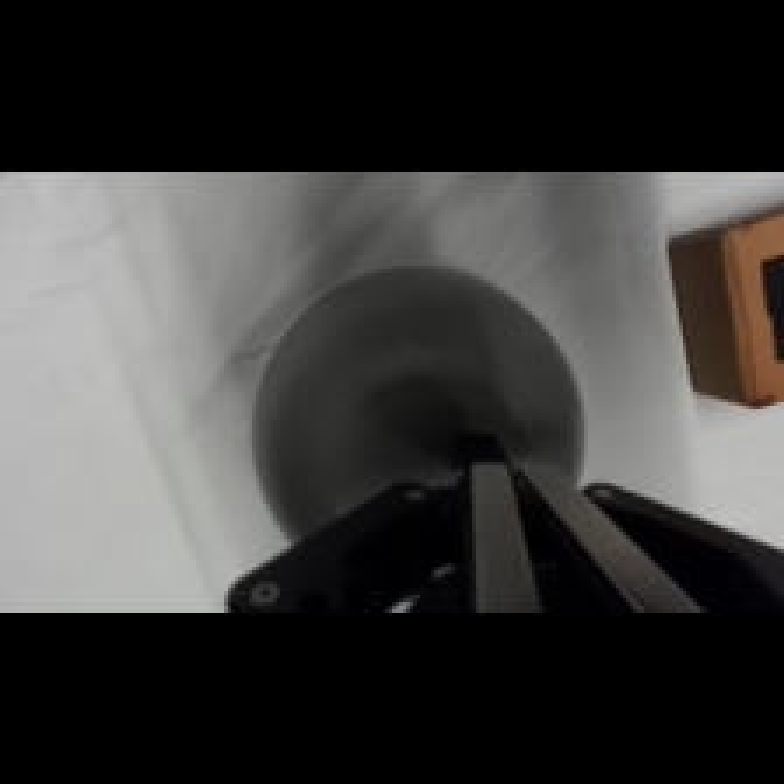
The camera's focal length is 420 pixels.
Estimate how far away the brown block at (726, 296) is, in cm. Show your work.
Actual span ≈ 8.7 cm
Edges: (726, 225), (726, 400)
Span in pixels = 400 - 225 = 175 px
Depth = focal length × actual span / span in pixels = 420 × 8.7 / 175 = 20.9 cm
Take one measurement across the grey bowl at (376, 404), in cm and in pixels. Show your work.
Actual span ≈ 15.5 cm
Edges: (253, 424), (565, 358)
Span in pixels = √((565 - 253)² + (424 - 358)²) = 319 px
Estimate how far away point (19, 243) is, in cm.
20.6
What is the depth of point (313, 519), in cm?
17.7
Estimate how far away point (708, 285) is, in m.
0.208
